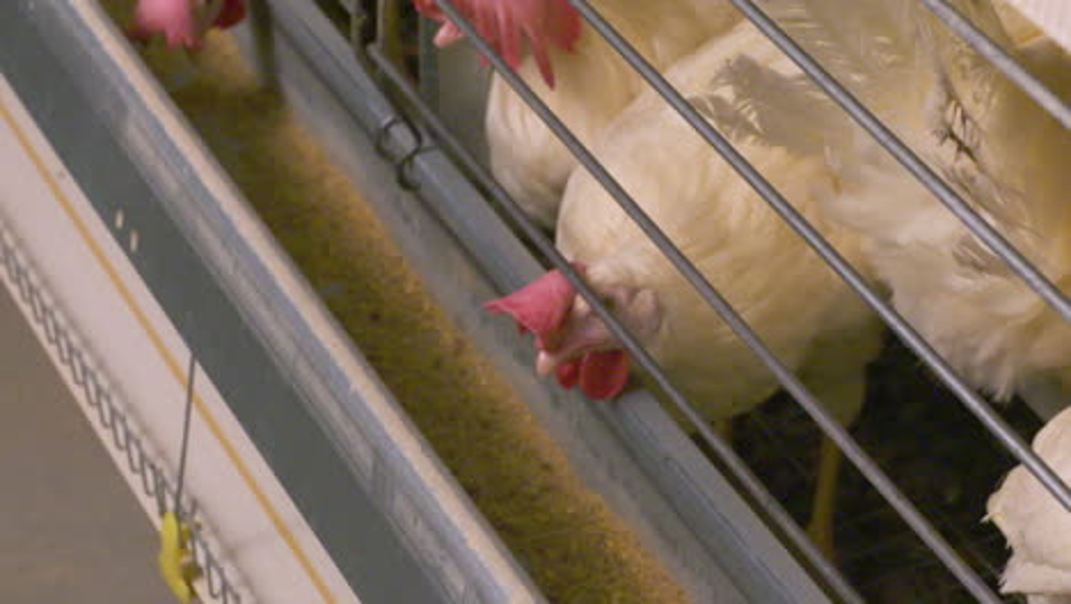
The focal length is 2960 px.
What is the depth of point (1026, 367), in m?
1.335
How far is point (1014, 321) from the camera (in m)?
1.319
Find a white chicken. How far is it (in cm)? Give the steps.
Location: (717, 255)
Endpoints: (603, 140), (831, 543)
Apparent size = √((831 - 603)² + (543 - 140)²) = 463 px
Real size ≈ 22.0 cm
Depth = focal length × real size / apparent size = 2960 × 22.0 / 463 = 140.6 cm
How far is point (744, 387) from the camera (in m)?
1.439
